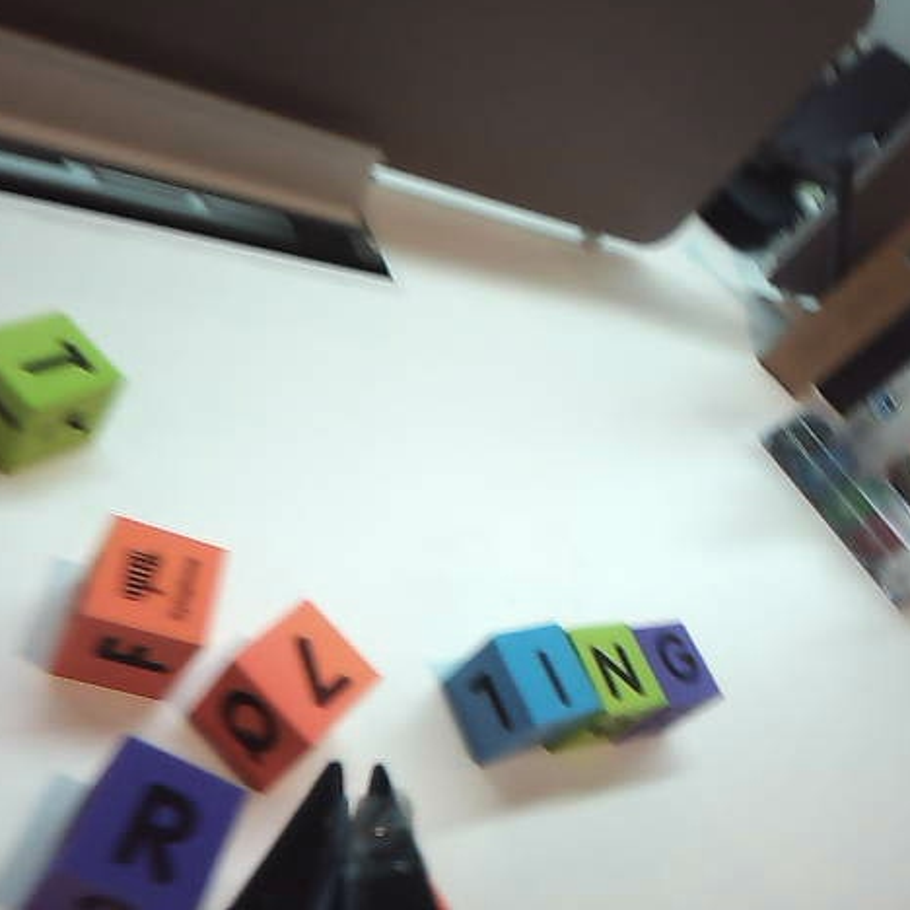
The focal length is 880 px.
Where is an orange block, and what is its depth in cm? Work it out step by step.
Position in the image: (146, 597)
Edge pixels: (117, 686), (168, 531)
Size in the image = √((168 - 117)² + (686 - 531)²) = 163 px
Actual size ≈ 6.8 cm
Distance from the camera = focal length · actual size / size in the image = 880 · 6.8 / 163 = 36.7 cm
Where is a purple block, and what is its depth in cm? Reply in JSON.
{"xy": [146, 833], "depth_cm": 30.2}
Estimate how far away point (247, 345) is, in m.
0.574
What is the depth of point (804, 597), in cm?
74.3
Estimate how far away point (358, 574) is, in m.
0.497
